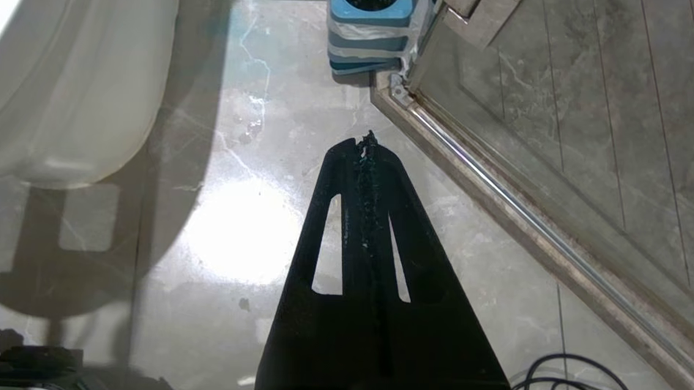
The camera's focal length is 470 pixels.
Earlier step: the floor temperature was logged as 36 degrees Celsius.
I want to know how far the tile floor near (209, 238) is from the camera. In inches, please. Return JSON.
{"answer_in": 25.7}
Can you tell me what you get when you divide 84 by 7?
84 divided by 7 is 12.
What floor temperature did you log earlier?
I logged a floor temperature of 36 degrees Celsius.
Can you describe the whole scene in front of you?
I'm looking down at a shiny, light grey tiled floor with a bright reflection on it, and a black tapered gripper reaches in from the bottom. A rounded white fixture is at the upper left, and a blue and white striped object stands at the top. On the right, a metal-edged frame runs diagonally beside darker grey tiles, and a black cable lies near the bottom.
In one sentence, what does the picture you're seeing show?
It shows a black gripper over a glossy grey tiled floor, with a rounded white fixture on the left and a diagonal metal-edged frame on the right.
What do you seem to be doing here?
Possibly working in a bathroom
